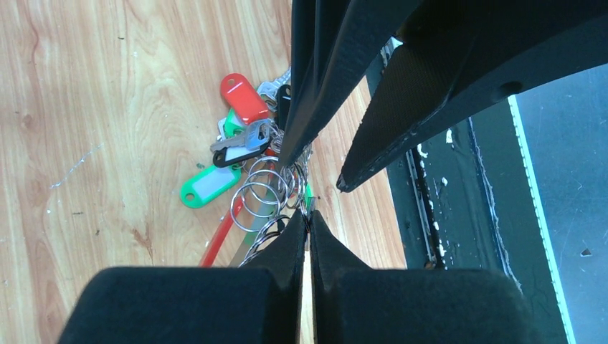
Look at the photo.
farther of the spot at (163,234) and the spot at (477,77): spot at (163,234)
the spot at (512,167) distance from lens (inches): 12
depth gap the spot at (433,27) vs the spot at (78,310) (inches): 3
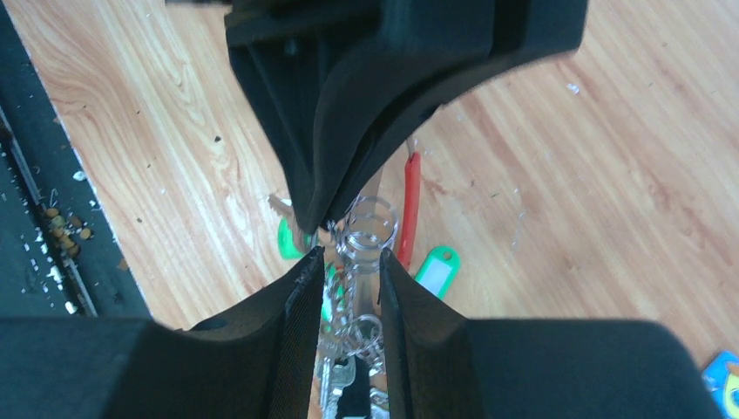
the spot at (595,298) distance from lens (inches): 11
